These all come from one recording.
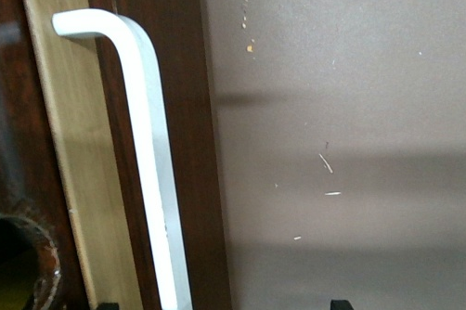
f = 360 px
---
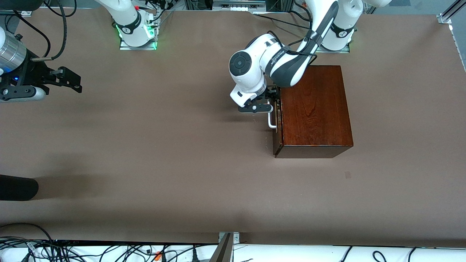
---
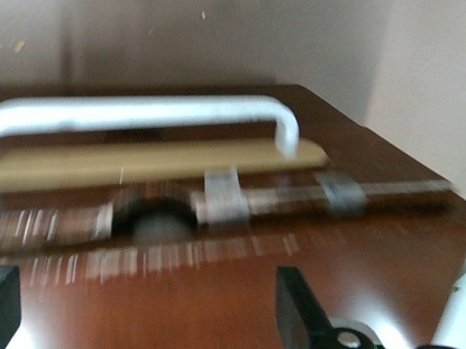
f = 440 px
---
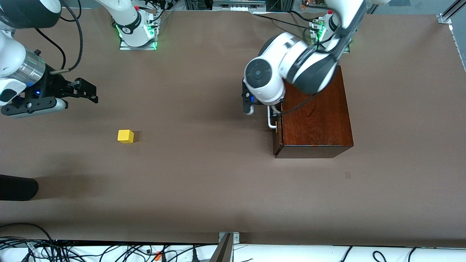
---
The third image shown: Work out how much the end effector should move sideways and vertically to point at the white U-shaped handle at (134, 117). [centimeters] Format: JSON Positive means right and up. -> {"right_cm": -1.0, "up_cm": 5.6}
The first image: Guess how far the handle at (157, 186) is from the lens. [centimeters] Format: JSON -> {"result_cm": 12.9}
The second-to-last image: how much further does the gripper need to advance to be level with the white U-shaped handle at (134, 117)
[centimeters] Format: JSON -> {"result_cm": 5.1}
